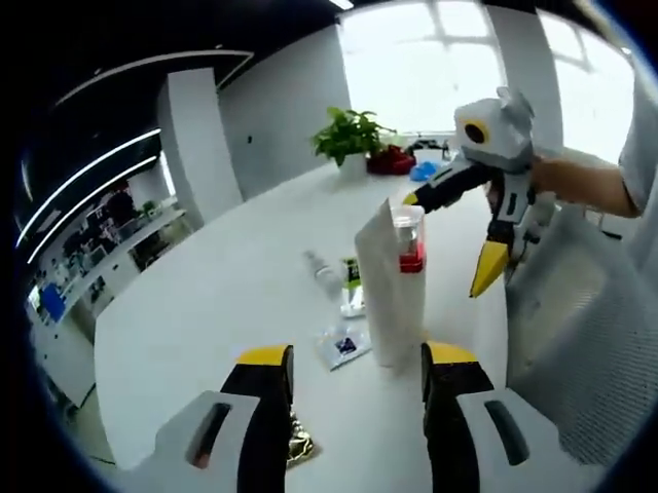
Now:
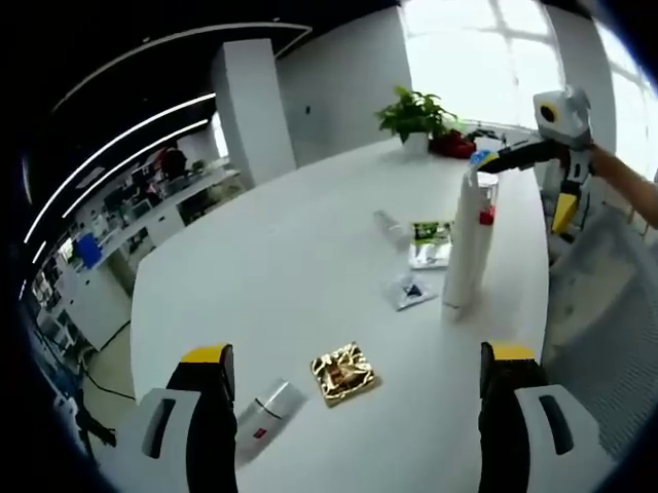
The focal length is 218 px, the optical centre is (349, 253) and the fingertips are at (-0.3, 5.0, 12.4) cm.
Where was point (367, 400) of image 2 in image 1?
[310, 468]
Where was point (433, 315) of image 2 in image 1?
[370, 371]
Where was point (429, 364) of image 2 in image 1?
[369, 427]
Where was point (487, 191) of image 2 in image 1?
[412, 230]
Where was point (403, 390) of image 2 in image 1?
[344, 456]
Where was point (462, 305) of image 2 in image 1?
[396, 361]
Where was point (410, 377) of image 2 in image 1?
[351, 443]
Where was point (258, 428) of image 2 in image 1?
out of view
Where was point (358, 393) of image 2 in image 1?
[299, 463]
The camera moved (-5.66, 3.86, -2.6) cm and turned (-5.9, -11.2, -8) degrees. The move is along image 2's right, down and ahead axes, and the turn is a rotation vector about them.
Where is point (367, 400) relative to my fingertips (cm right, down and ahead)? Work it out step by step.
In image 1: (310, 468)
Lens distortion: too large to triangulate
Depth ≈ 18.7 cm
Right of the camera ≈ 1.8 cm
Down from the camera ≈ 15.1 cm
Offset = (right, down, depth) - fingertips = (1.8, 15.1, 18.7) - (-0.3, 5.0, 12.4) = (2.1, 10.1, 6.3) cm
Is that point where the fingertips would close? no
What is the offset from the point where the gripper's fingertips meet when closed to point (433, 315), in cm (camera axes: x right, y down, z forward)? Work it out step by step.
In image 1: (370, 371)
Lens distortion: too large to triangulate
Depth ≈ 25.8 cm
Right of the camera ≈ 10.7 cm
Down from the camera ≈ 8.1 cm
Offset = (right, down, depth) - fingertips = (10.7, 8.1, 25.8) - (-0.3, 5.0, 12.4) = (11.0, 3.1, 13.4) cm
Is that point where the fingertips would close? no
